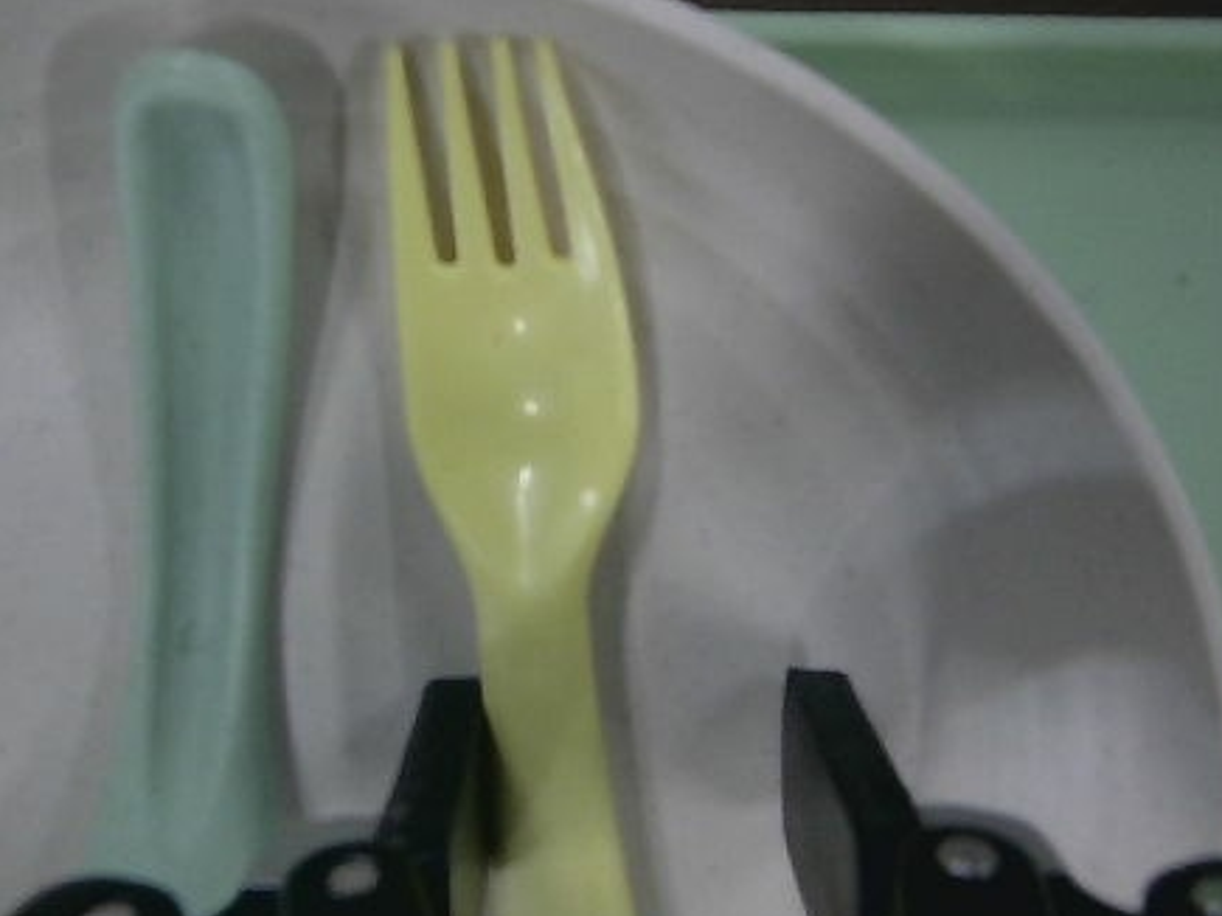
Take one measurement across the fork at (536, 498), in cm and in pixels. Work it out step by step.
Real span ≈ 2.0 cm
Edge pixels: (438, 509), (622, 489)
Apparent span = √((622 - 438)² + (509 - 489)²) = 185 px
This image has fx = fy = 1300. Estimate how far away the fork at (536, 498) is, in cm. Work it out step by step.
Depth = focal length · real span / apparent span = 1300 · 2.0 / 185 = 14.1 cm
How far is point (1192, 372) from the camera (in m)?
0.15
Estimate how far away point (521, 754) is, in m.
0.14
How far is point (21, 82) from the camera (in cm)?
12.9
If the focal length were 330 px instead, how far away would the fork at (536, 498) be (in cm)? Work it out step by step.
Depth = focal length · real span / apparent span = 330 · 2.0 / 185 = 3.6 cm
